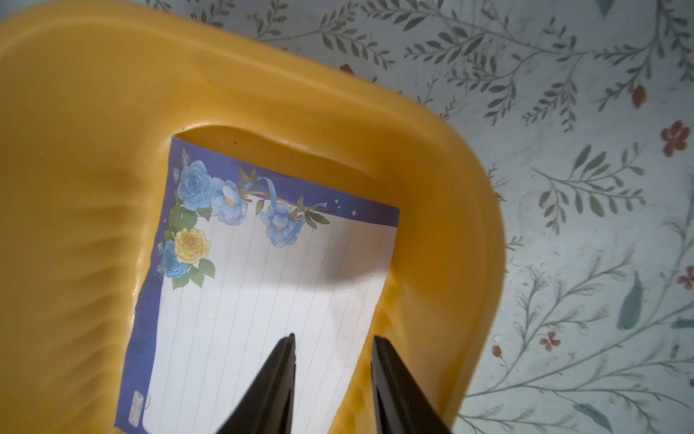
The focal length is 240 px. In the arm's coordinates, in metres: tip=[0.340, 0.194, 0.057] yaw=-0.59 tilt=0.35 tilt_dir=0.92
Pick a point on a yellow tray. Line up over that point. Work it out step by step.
Yellow tray: at (116, 76)
Going straight down, the gripper lands at: (337, 303)
Gap right in the picture ~ -0.079 m
Gap up in the picture ~ 0.095 m
Picture right, in the arm's axes = (cos(yaw), sin(yaw)) = (cos(-0.59), sin(-0.59)) = (0.831, -0.556)
Picture up, in the arm's axes = (-sin(yaw), cos(yaw)) = (0.556, 0.831)
Move = gap right * picture right + gap up * picture up = -0.079 * (0.831, -0.556) + 0.095 * (0.556, 0.831) = (-0.013, 0.123) m
New position = tip + move = (0.340, 0.194) + (-0.013, 0.123) = (0.327, 0.317) m
Distance to move = sqrt((-0.013)**2 + 0.123**2) = 0.124 m
Lined up before moving (within 0.02 m)? 0.124 >= 0.02, so no
